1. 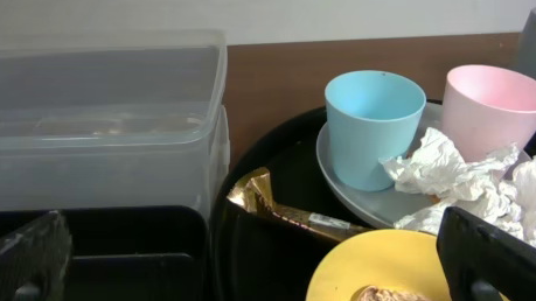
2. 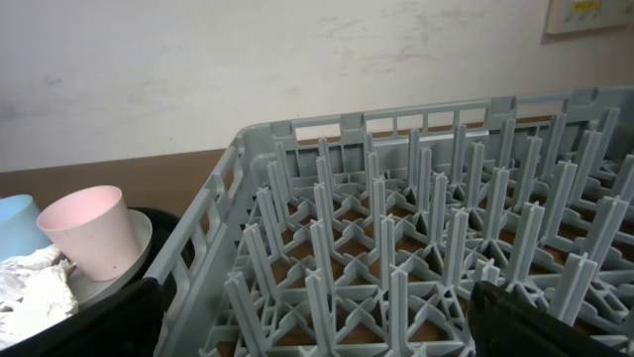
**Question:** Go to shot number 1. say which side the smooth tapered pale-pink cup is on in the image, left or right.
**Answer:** right

